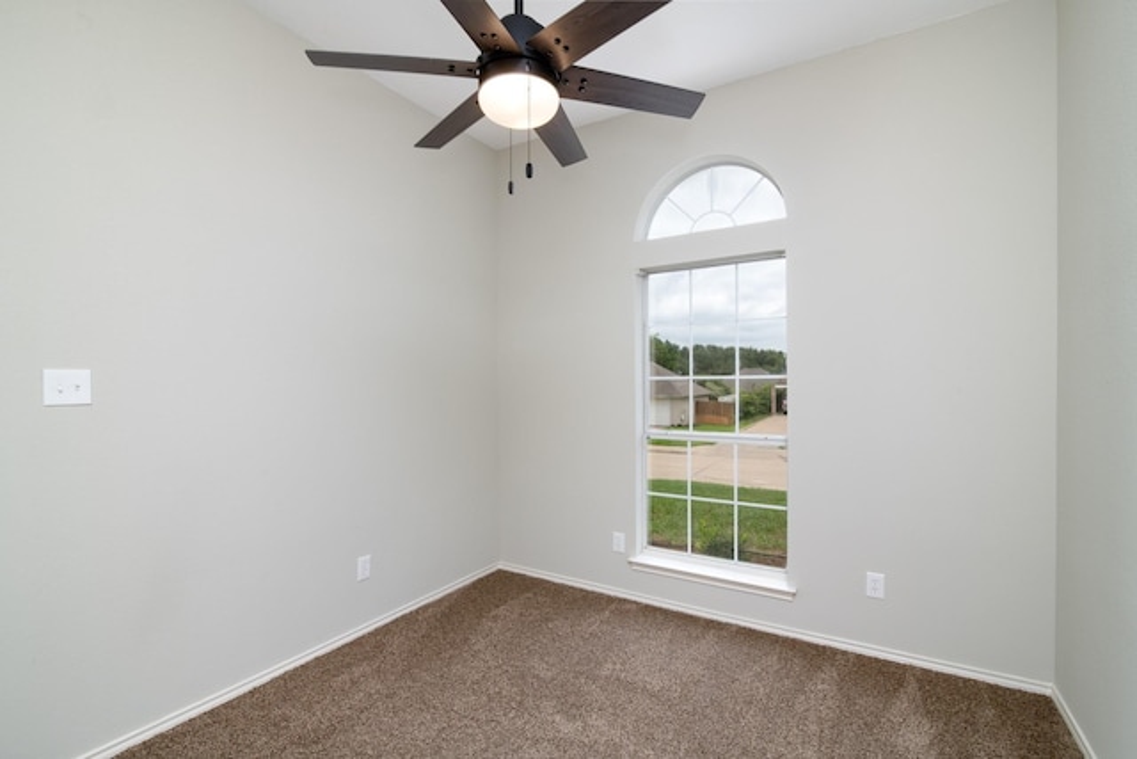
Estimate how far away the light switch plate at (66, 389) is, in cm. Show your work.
Edges: (41, 387), (91, 387)
Real size ≈ 16.1 cm
Apparent size = 91 - 41 = 50 px
Focal length ≈ 490 px
Distance = focal length × real size / apparent size = 490 × 16.1 / 50 = 157.8 cm
